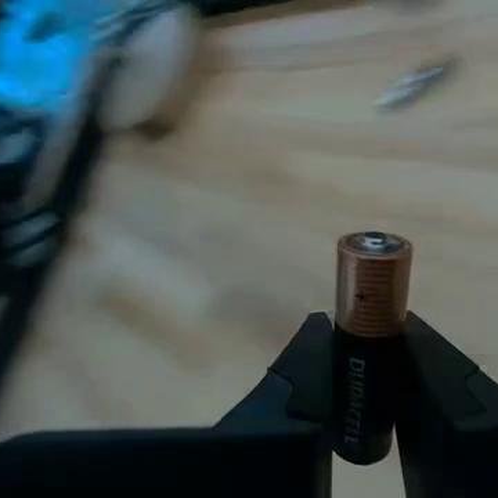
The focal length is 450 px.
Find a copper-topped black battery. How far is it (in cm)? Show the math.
Position in the image: (368, 311)
Endpoints: (365, 464), (375, 233)
Size in the image = √((375 - 365)² + (464 - 233)²) = 231 px
Physical size ≈ 4.4 cm
Depth = focal length · physical size / size in the image = 450 · 4.4 / 231 = 8.6 cm
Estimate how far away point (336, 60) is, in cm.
33.5
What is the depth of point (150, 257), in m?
0.416
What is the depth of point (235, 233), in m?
0.350
